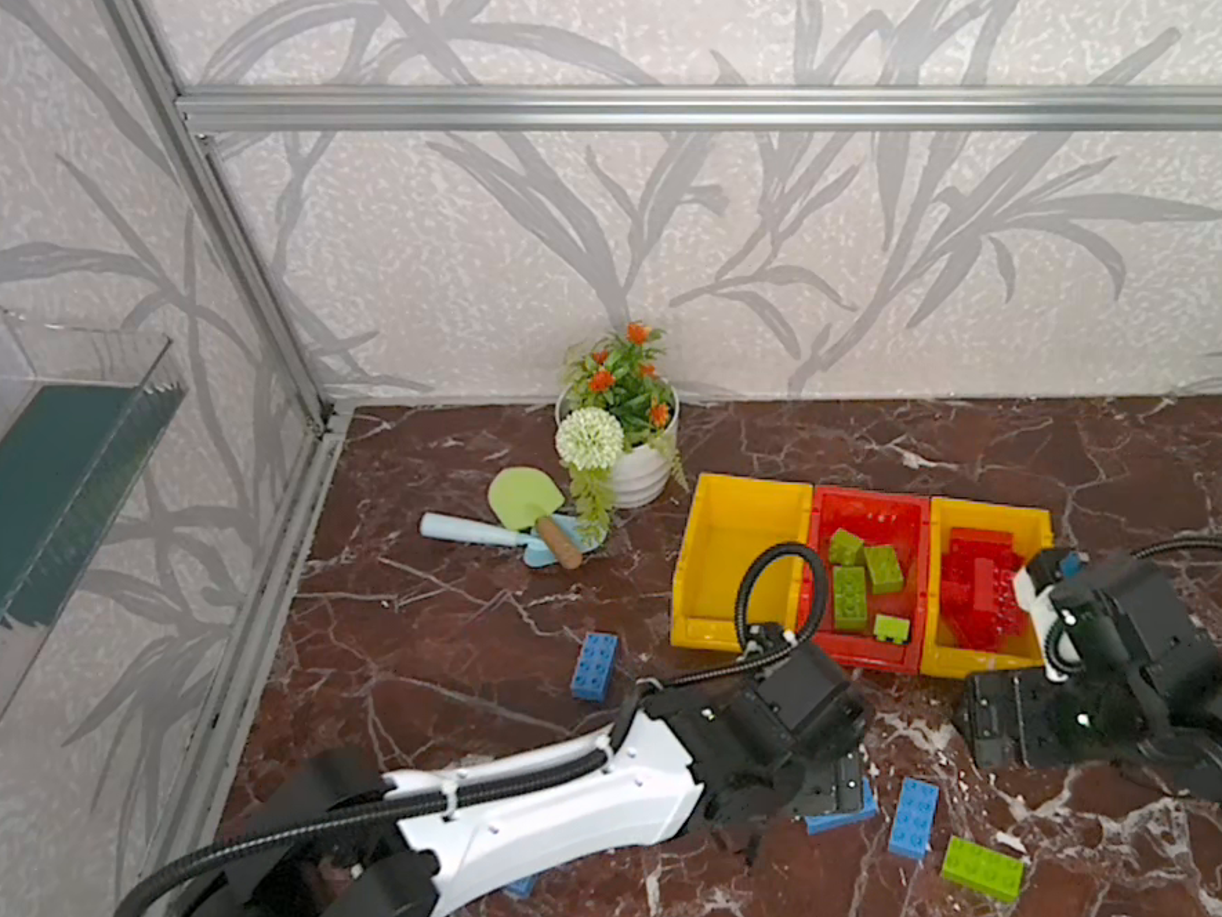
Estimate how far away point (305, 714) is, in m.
0.977
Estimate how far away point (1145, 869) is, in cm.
87.8
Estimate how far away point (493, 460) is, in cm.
117.9
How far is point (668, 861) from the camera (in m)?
0.883
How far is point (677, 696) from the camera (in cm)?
62.9
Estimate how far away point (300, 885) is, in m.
0.482
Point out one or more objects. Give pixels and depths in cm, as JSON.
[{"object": "green toy shovel", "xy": [522, 500], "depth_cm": 113.5}, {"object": "blue brick upright", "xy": [909, 837], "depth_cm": 88.1}, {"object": "green brick", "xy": [971, 863], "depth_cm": 86.6}, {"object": "potted plant orange flowers", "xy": [617, 427], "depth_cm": 100.8}]
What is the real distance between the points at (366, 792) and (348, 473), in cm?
78.2
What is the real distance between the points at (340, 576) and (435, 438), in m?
0.211
